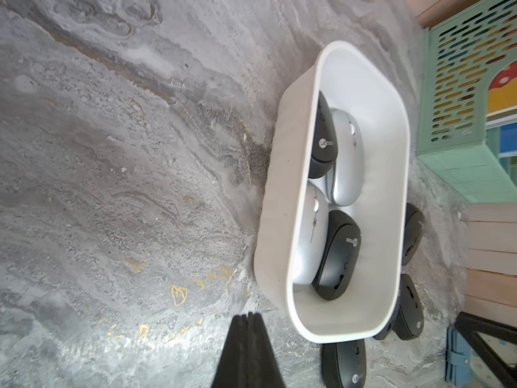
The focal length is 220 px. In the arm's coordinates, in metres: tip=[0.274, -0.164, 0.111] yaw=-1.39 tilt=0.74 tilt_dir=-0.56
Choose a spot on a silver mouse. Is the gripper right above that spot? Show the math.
Silver mouse: at (345, 175)
Spot straight below the gripper: (183, 269)
Error right in the image ≈ 0.177 m
Error up in the image ≈ 0.084 m
Image right, in the arm's axes = (cos(yaw), sin(yaw)) = (cos(-1.39), sin(-1.39)) = (0.180, -0.984)
Image up, in the arm's axes = (-sin(yaw), cos(yaw)) = (0.984, 0.180)
Move = error right × image right + error up × image up = 0.177 × (0.180, -0.984) + 0.084 × (0.984, 0.180) = (0.115, -0.159) m
Goal = tip + move = (0.274, -0.164) + (0.115, -0.159) = (0.389, -0.323) m
Length of the move = √(0.115² + (-0.159)²) = 0.196 m
Lined up (within 0.02 m)? 0.196 ≥ 0.02, so no
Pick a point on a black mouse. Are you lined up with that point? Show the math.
Black mouse: at (343, 243)
Spot straight below the gripper: (183, 269)
Error right in the image ≈ 0.164 m
Error up in the image ≈ 0.013 m
Image right, in the arm's axes = (cos(yaw), sin(yaw)) = (cos(-1.39), sin(-1.39)) = (0.180, -0.984)
Image up, in the arm's axes = (-sin(yaw), cos(yaw)) = (0.984, 0.180)
Move = error right × image right + error up × image up = 0.164 × (0.180, -0.984) + 0.013 × (0.984, 0.180) = (0.042, -0.159) m
Goal = tip + move = (0.274, -0.164) + (0.042, -0.159) = (0.316, -0.323) m
Length of the move = √(0.042² + (-0.159)²) = 0.164 m
Lined up (within 0.02 m)? 0.164 ≥ 0.02, so no
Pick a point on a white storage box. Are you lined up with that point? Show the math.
White storage box: at (352, 317)
Spot straight below the gripper: (183, 269)
Error right in the image ≈ 0.158 m
Error up in the image ≈ -0.055 m
Image right, in the arm's axes = (cos(yaw), sin(yaw)) = (cos(-1.39), sin(-1.39)) = (0.180, -0.984)
Image up, in the arm's axes = (-sin(yaw), cos(yaw)) = (0.984, 0.180)
Move = error right × image right + error up × image up = 0.158 × (0.180, -0.984) + (-0.055) × (0.984, 0.180) = (-0.026, -0.165) m
Goal = tip + move = (0.274, -0.164) + (-0.026, -0.165) = (0.248, -0.329) m
Length of the move = √((-0.026)² + (-0.165)²) = 0.167 m
Lined up (within 0.02 m)? 0.167 ≥ 0.02, so no
